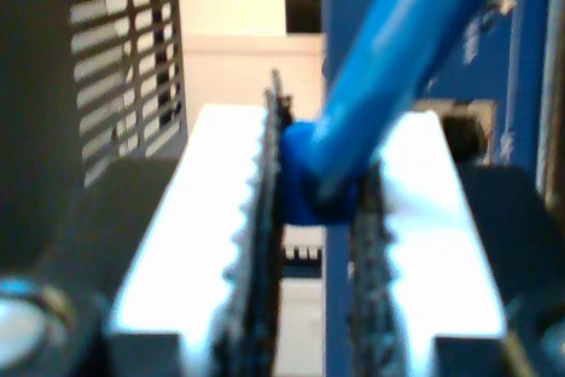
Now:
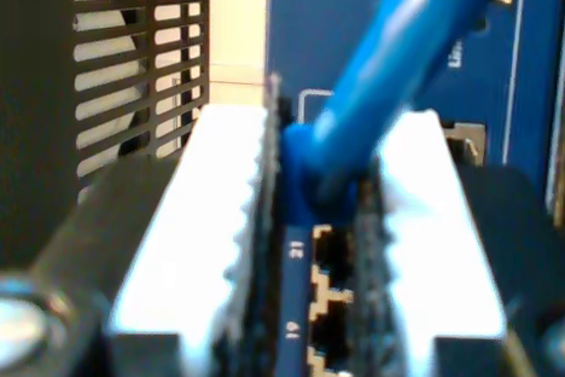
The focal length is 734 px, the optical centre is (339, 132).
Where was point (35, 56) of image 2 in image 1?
[40, 50]
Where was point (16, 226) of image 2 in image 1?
[36, 210]
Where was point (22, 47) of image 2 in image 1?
[28, 43]
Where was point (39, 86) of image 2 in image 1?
[45, 78]
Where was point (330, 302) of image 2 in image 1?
hidden
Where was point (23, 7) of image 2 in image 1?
[26, 5]
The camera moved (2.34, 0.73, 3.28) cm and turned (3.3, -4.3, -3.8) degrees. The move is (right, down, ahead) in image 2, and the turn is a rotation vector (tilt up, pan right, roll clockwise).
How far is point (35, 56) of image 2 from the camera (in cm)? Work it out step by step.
In image 1: (40, 50)
Lens distortion: small
Without the rotation = (40, 50) rotated by (-3.3, 4.3, 3.8) degrees = (108, 77)
Disparity in x = 108 - 35 = 73 px
Pixels from centre = 108 - 339 = -231 px
Depth = (focal length * move right - pixels from centre * move ahead) / disparity = (734 * 2.34 - (-231) * 3.28) / 73 = (1717.56 - (-757.68)) / 73 = 2475.24 / 73 = 33.9 cm
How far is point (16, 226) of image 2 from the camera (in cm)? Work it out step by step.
In image 1: (36, 210)
Lens distortion: small
Without the rotation = (36, 210) rotated by (-3.3, 4.3, 3.8) degrees = (91, 232)
Disparity in x = 91 - 16 = 75 px
Pixels from centre = 91 - 339 = -248 px
Depth = (focal length * move right - pixels from centre * move ahead) / disparity = (734 * 2.34 - (-248) * 3.28) / 75 = (1717.56 - (-813.44)) / 75 = 2531 / 75 = 33.7 cm
